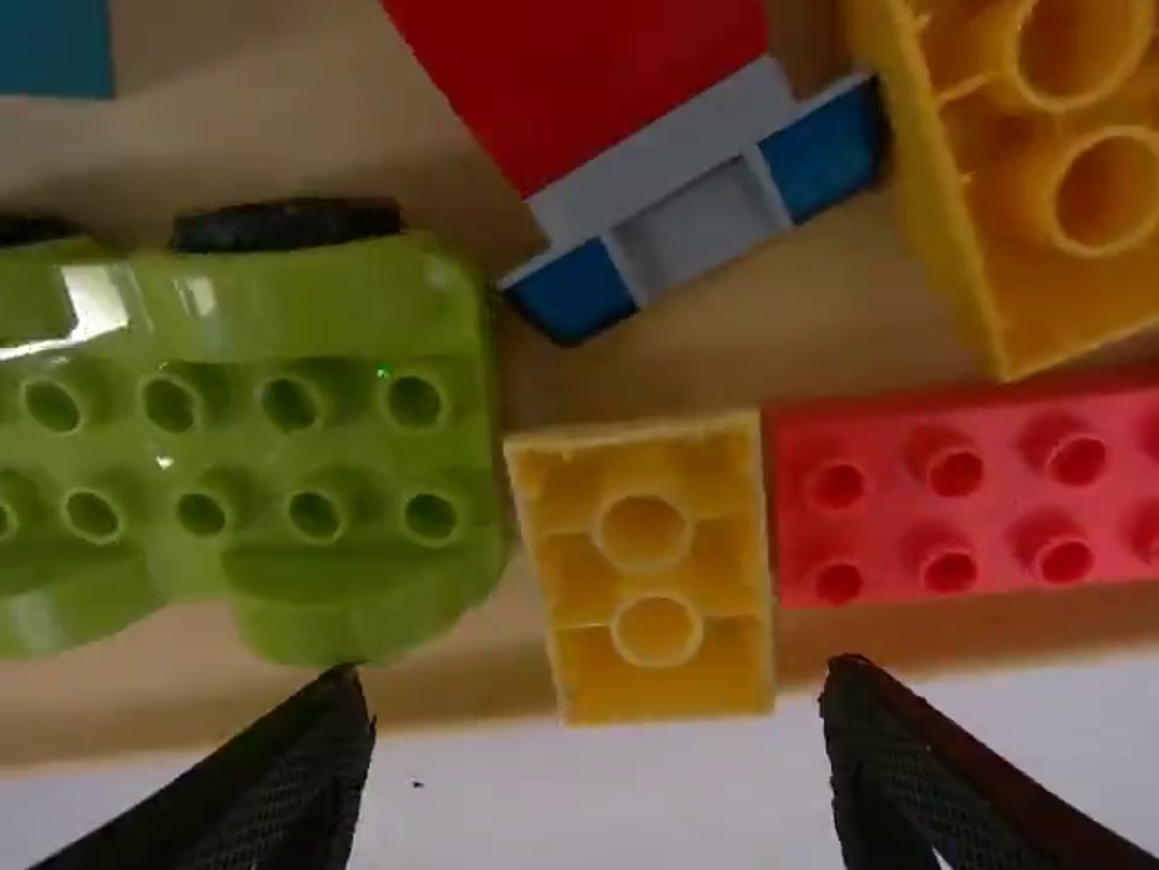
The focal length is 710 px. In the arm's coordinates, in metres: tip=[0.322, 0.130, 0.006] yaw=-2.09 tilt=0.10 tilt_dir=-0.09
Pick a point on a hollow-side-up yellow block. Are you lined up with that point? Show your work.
Hollow-side-up yellow block: pixel (654, 580)
Where the gripper would land: (601, 648)
Gap right in the picture ≈ 0.008 m
Gap up in the picture ≈ 0.013 m
Picture right, in the arm's axes = (cos(yaw), sin(yaw)) = (cos(-2.09), sin(-2.09)) = (-0.496, -0.868)
Picture up, in the arm's axes = (-sin(yaw), cos(yaw)) = (0.868, -0.496)
Move = gap right × picture right + gap up × picture up = 0.008 × (-0.496, -0.868) + 0.013 × (0.868, -0.496) = (0.007, -0.013) m
Target = tip + move = (0.322, 0.130) + (0.007, -0.013) = (0.329, 0.117) m
Distance to move = √(0.007² + (-0.013)²) = 0.015 m
Lined up (within 0.02 m)? 0.015 < 0.02, so yes
